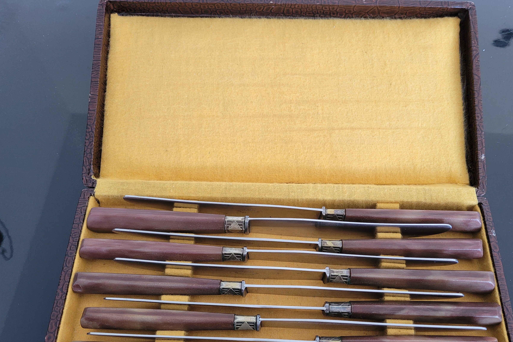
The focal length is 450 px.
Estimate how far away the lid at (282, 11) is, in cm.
32.4
